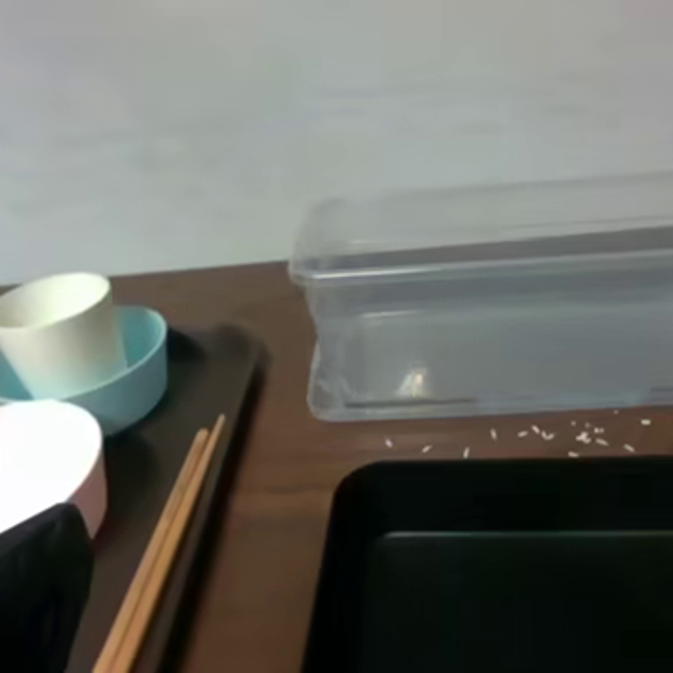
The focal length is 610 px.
**Identify whether the light blue bowl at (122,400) is left or right of the gripper in the image.**
left

**How far ahead, along the approach direction, is the light blue bowl from the gripper fingers, in millimeters? Number only.**
257

